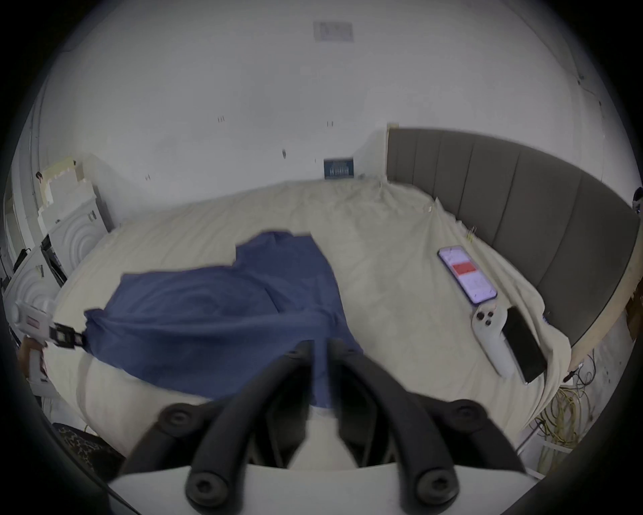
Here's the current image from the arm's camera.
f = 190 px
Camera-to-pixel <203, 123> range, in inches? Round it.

30 inches

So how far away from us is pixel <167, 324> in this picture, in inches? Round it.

11 inches

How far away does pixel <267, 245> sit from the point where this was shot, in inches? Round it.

16 inches

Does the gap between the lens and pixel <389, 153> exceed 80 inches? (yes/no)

no

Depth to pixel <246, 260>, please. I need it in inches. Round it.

15 inches

